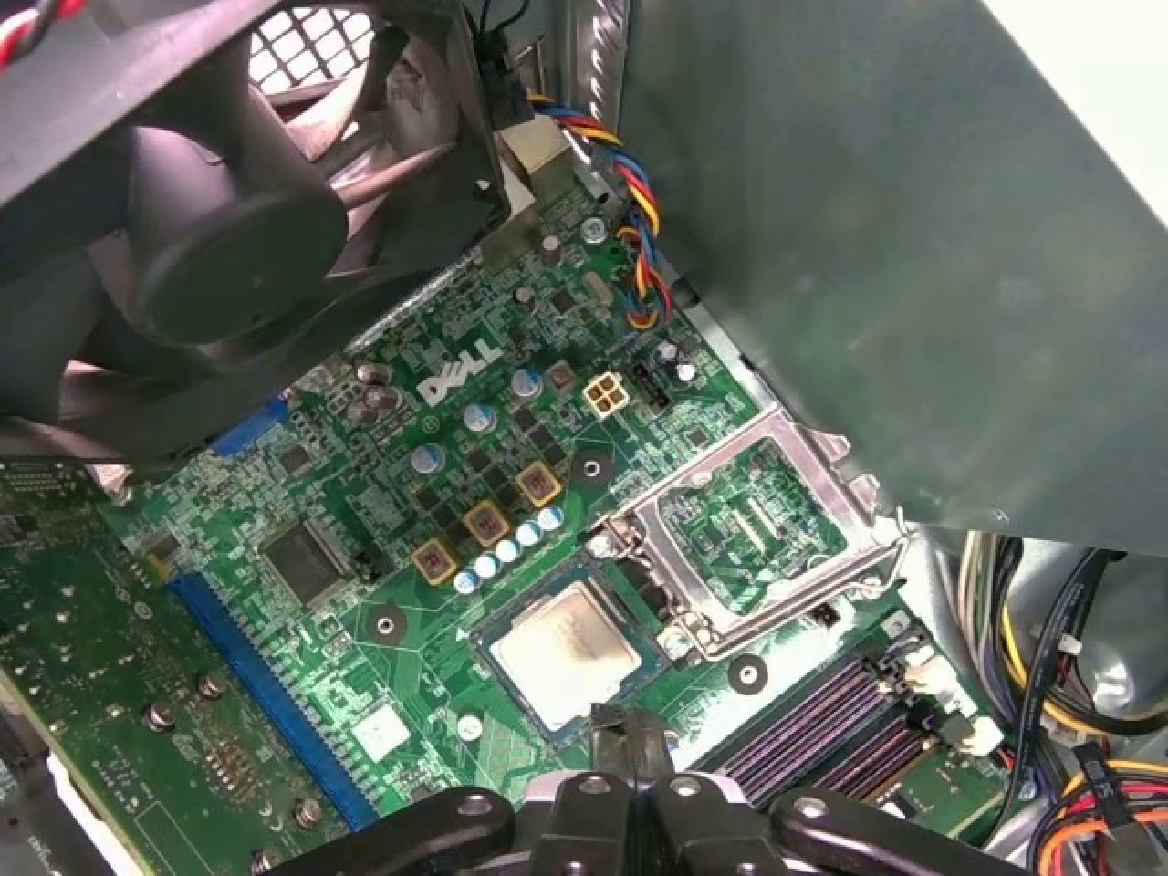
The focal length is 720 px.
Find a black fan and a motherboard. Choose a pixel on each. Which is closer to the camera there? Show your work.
Black fan: pixel (216, 241), depth: about 10.2 cm
Motherboard: pixel (521, 511), depth: about 21.1 cm
Depths: 10.2 < 21.1
Answer: black fan
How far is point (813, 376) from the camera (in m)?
0.182
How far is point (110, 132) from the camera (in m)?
0.073
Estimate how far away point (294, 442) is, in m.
0.211
